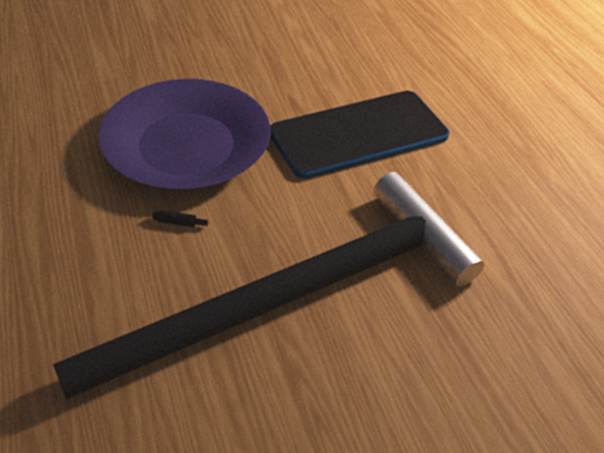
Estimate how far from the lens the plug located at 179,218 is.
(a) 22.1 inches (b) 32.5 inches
a
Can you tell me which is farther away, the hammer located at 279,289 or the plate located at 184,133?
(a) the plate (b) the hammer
a
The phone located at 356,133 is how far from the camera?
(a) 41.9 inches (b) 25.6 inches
b
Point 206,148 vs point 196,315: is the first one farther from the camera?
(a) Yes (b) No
a
